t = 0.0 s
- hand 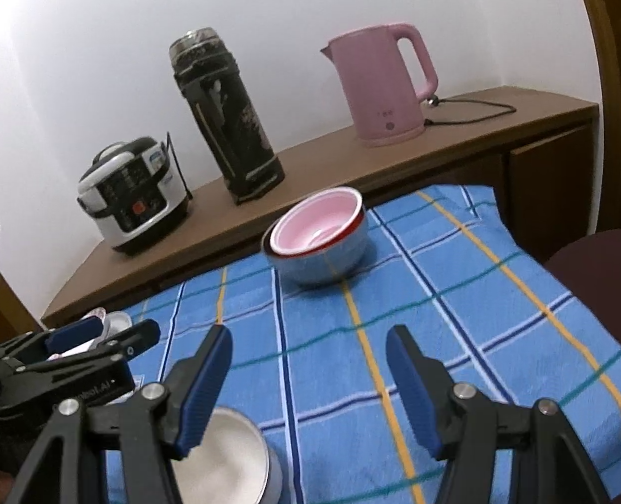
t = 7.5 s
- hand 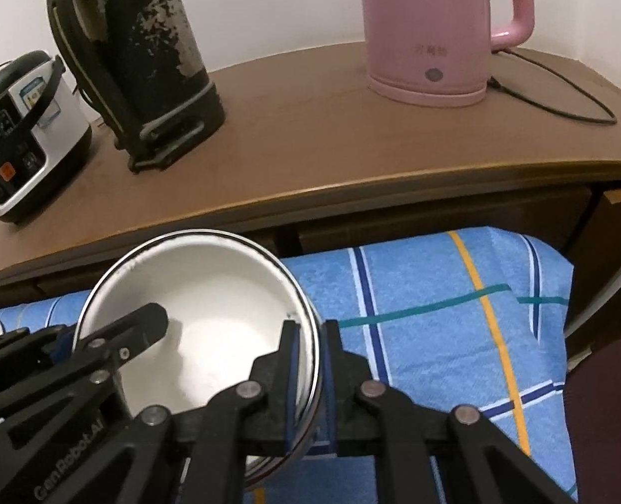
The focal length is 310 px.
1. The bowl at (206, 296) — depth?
0.145m.
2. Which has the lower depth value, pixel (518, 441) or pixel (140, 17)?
Pixel (518, 441).
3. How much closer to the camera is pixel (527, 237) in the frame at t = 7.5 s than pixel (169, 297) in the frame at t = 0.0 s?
0.228m.
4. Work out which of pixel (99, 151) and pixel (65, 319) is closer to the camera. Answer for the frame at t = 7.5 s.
Pixel (65, 319).
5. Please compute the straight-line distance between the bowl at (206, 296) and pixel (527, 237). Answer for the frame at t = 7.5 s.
0.260m.
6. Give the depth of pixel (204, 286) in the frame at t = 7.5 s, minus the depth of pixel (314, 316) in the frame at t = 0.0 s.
-0.166m.
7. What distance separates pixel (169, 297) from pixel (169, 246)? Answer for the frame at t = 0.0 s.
0.106m.
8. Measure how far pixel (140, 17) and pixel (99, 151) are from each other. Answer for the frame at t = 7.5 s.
0.252m.
